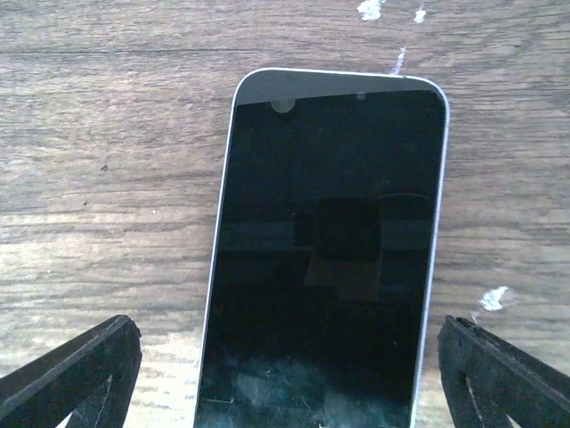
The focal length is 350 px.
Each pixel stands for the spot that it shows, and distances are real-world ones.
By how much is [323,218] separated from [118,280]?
80mm

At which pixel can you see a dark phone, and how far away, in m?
(325, 259), 0.117 m

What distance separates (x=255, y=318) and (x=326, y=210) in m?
0.044

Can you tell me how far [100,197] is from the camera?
0.438 ft

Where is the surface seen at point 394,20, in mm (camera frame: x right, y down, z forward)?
(41, -70, 125)

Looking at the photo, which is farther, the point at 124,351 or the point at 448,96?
the point at 448,96

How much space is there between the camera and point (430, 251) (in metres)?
0.112

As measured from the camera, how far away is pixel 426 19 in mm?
124

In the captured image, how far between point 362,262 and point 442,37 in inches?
3.35

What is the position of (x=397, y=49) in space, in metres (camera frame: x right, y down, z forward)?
(0.041, -0.059, 0.124)

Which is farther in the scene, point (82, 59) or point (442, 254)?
point (82, 59)

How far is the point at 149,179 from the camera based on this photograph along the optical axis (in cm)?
13.2

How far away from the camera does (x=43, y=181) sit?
5.38 inches

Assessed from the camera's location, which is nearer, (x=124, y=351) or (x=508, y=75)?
(x=124, y=351)

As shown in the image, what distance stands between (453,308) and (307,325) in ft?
0.162

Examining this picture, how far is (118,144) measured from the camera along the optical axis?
13.4 centimetres

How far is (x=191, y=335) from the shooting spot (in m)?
0.125

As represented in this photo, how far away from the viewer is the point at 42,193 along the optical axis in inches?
5.37
